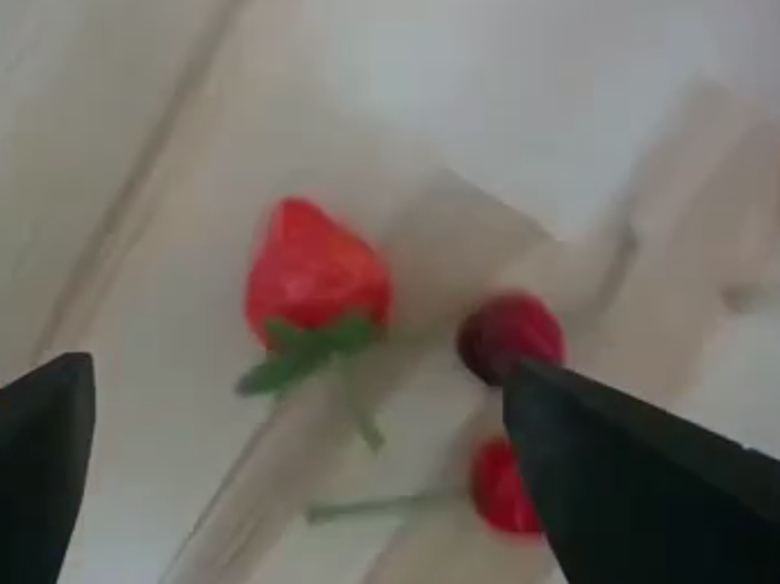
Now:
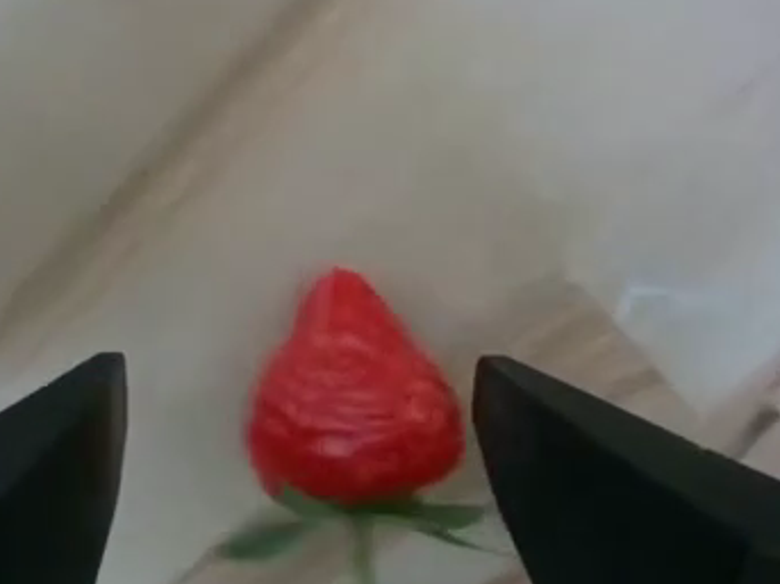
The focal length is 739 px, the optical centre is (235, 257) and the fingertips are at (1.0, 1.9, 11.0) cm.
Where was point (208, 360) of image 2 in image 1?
[211, 274]
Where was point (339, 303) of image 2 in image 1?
[290, 218]
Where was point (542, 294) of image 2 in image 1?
[431, 185]
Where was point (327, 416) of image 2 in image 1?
[295, 286]
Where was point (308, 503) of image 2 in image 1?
[289, 335]
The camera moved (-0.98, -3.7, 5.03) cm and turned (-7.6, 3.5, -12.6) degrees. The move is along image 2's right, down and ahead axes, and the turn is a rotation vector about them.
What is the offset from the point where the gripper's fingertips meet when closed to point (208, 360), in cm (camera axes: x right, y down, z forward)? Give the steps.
Match in image 1: (211, 274)
Lens distortion: small
Without the rotation = (211, 274) rotated by (7.6, -3.5, 12.6) degrees = (173, 166)
Parallax in y = 166 - 360 = -194 px
Pixels from centre = 166 - 257 = -91 px
Depth = (focal length * move down - pixels from centre * move ahead) / parallax = (739 * (-3.7) - (-91) * 5.03) / (-194) = (-2734.3 - (-457.73)) / (-194) = -2276.57 / (-194) = 11.7 cm
Right of the camera = (x - centre x) * depth / focal length = (208 - 235) * 11.7 / 739 = -0.4 cm
Down from the camera = (y - centre y) * depth / focal length = (360 - 257) * 11.7 / 739 = 1.6 cm
From the fingertips = (right, down, depth) - fingertips = (-0.4, 1.6, 11.7) - (1.0, 1.9, 11.0) = (-1.4, -0.3, 0.7) cm
Would closing now pinch that exact spot? maybe
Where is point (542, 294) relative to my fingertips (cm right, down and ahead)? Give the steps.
Match in image 1: (431, 185)
Lens distortion: small
Without the rotation = (431, 185) rotated by (7.6, -3.5, 12.6) degrees = (408, 127)
Parallax in y = 127 - 294 = -167 px
Pixels from centre = 127 - 257 = -130 px
Depth = (focal length * move down - pixels from centre * move ahead) / parallax = (739 * (-3.7) - (-130) * 5.03) / (-167) = (-2734.3 - (-653.9)) / (-167) = -2080.4 / (-167) = 12.5 cm
Right of the camera = (x - centre x) * depth / focal length = (542 - 235) * 12.5 / 739 = 5.2 cm
Down from the camera = (y - centre y) * depth / focal length = (294 - 257) * 12.5 / 739 = 0.6 cm
From the fingertips = (right, down, depth) - fingertips = (5.2, 0.6, 12.5) - (1.0, 1.9, 11.0) = (4.2, -1.3, 1.5) cm
Would closing now pinch that exact spot? no
